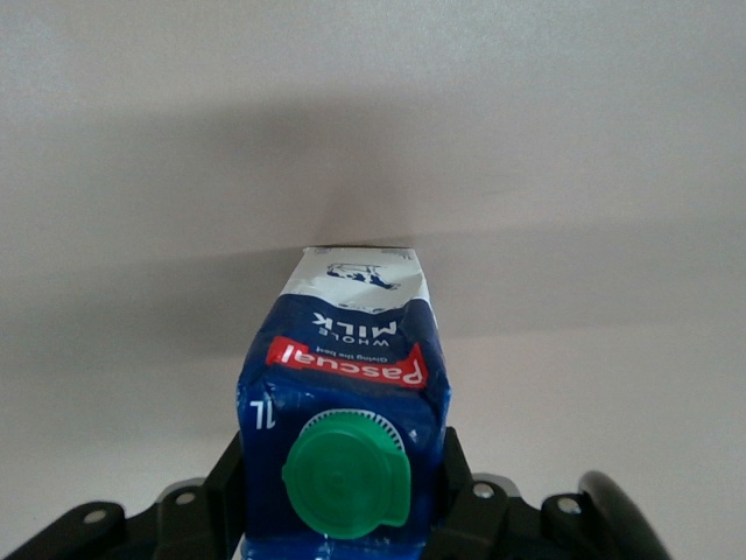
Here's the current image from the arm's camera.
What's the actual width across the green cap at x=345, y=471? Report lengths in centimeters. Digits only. 3.6
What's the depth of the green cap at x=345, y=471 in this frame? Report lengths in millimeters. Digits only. 128
